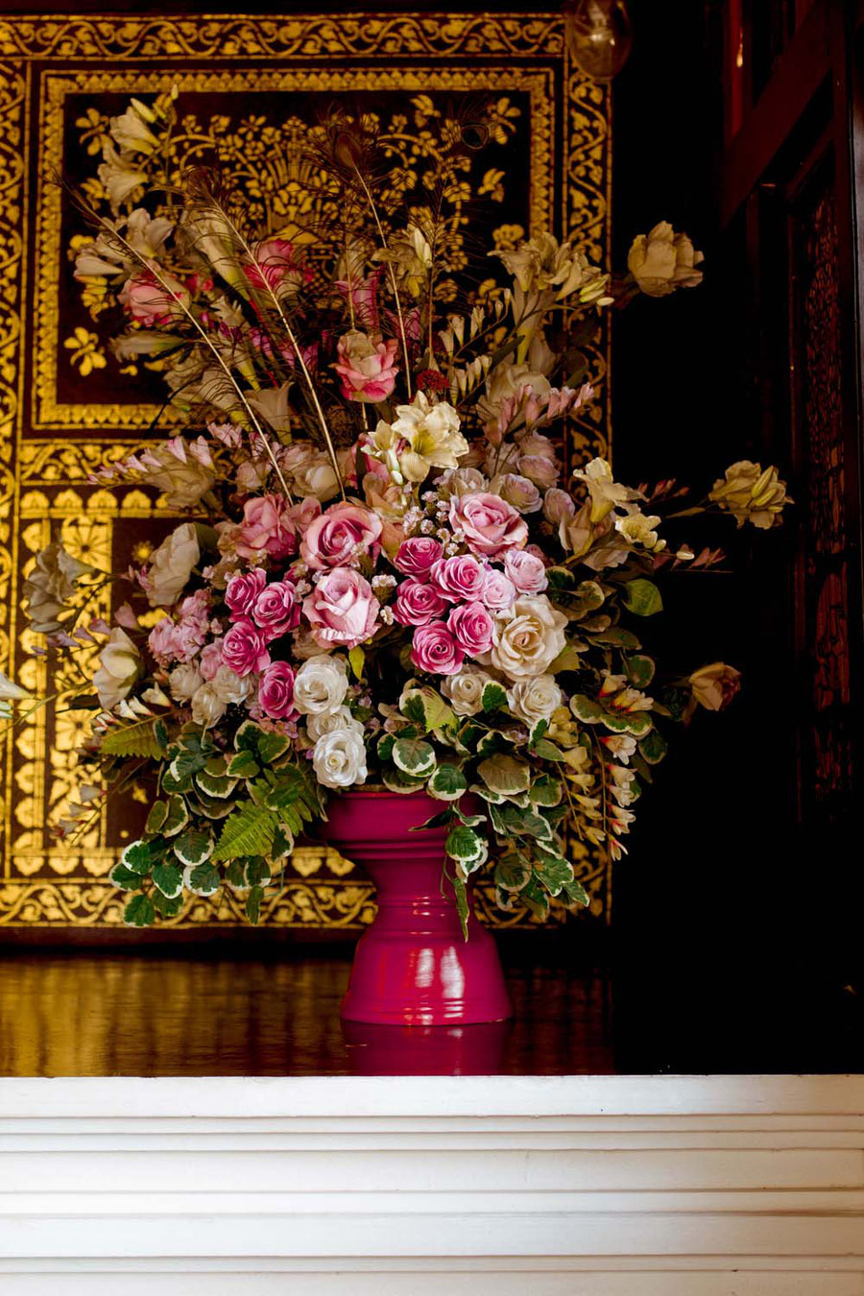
Question: The pink rose cluster at x=459, y=598 and the surface at x=31, y=747: distance, in feet?
Answer: 4.1

Question: In the actual world, the white rose at x=173, y=566 is how far from the vase base at x=426, y=981, in feet?
Answer: 1.8

Question: Under 10ft from the camera, the cream rose at x=527, y=637? Return a boolean.
Answer: true

Question: How far does the camera sit from the vase base, in feet?
Answer: 7.5

Question: Tell me how far into the scene the pink rose cluster at x=459, y=598 sits, measured from the camera. Measure in feet.
Answer: 7.1

Question: How far is the cream rose at x=527, y=637 from the pink ceramic vase at x=412, y=922, in feet?
Answer: 1.2

Question: How far into the scene is the white rose at x=173, y=566, counting from the camera, in feet?
Answer: 7.6

Question: What is the direct line distance between the surface at x=161, y=1100 and the surface at x=94, y=450, in feet?
Answer: 5.0

